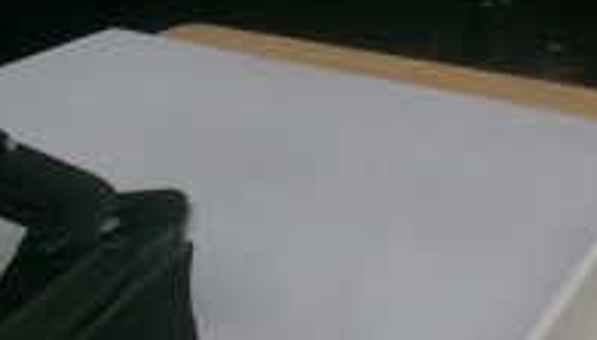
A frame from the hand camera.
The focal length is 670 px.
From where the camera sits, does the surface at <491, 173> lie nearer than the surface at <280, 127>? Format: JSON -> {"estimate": true}
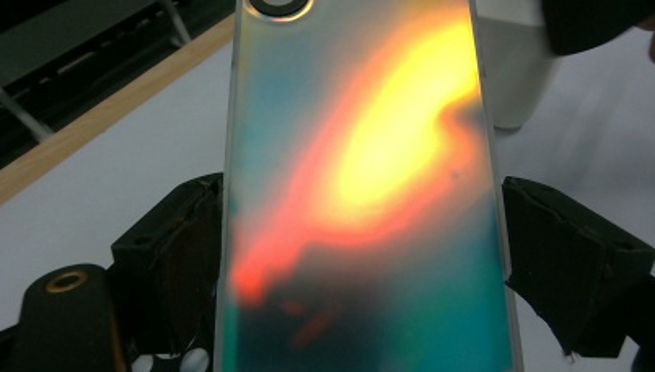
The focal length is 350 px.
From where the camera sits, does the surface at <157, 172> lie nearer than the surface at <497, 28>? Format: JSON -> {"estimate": false}
